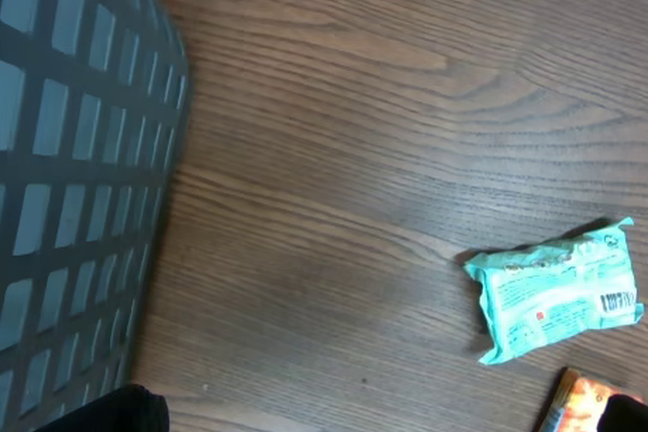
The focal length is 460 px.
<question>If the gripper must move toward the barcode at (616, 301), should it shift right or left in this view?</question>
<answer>right</answer>
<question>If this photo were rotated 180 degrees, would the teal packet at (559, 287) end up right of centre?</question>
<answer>no</answer>
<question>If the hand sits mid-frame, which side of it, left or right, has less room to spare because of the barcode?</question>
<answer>right</answer>
